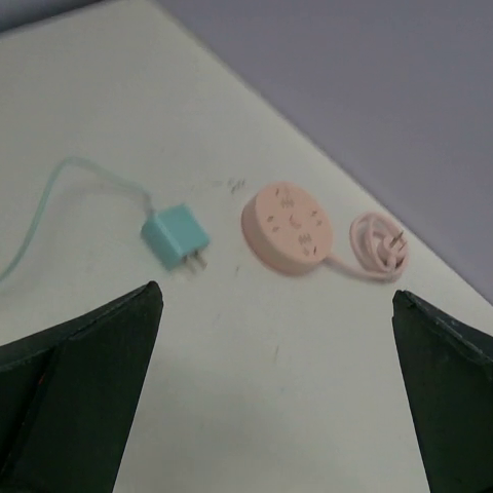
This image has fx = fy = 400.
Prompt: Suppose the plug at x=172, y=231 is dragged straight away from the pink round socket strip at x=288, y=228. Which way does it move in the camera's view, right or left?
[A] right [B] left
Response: [B]

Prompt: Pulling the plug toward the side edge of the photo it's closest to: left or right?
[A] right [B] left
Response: [B]

